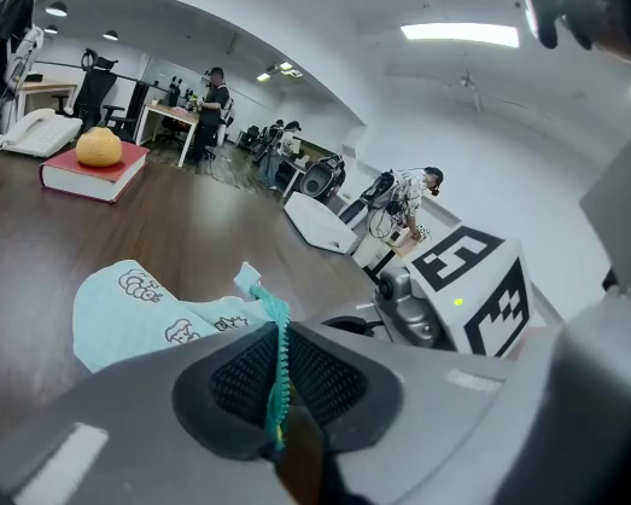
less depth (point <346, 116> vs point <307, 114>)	point <346, 116>
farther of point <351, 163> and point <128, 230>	point <351, 163>
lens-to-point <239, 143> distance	465 centimeters
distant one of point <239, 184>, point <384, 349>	point <239, 184>
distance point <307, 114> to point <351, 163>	231 centimeters
